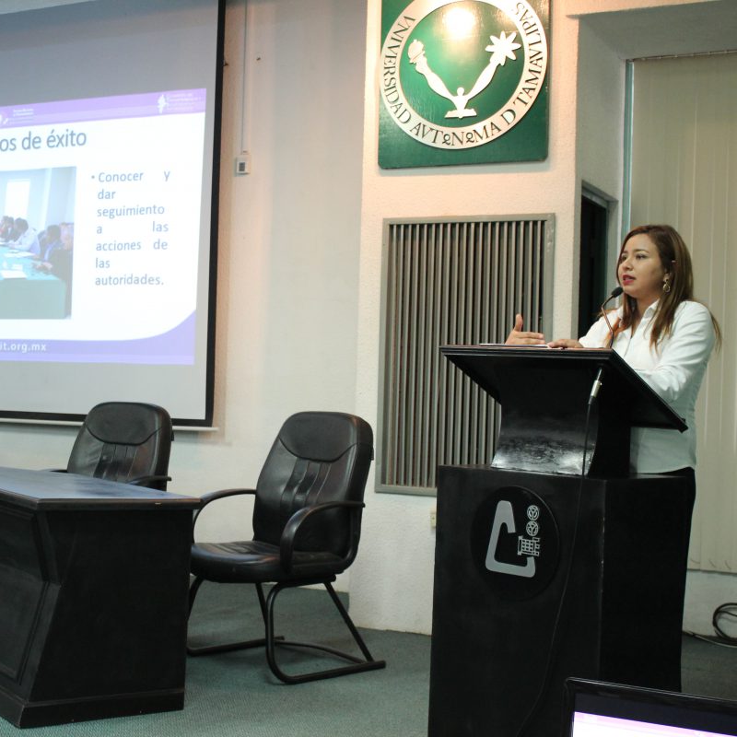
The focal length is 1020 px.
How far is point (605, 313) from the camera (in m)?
2.664
